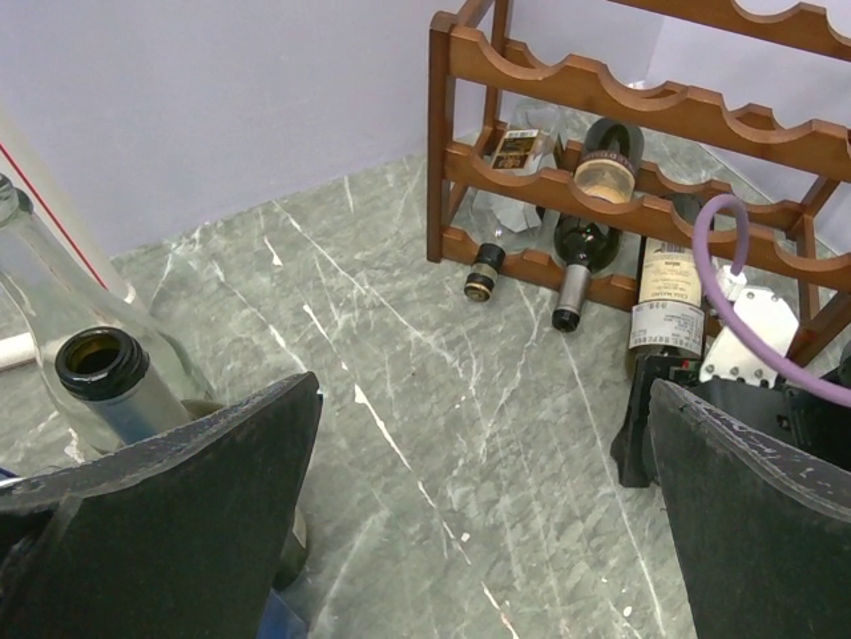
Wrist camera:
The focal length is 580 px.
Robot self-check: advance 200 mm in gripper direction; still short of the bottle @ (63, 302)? No.
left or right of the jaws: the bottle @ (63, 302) Left.
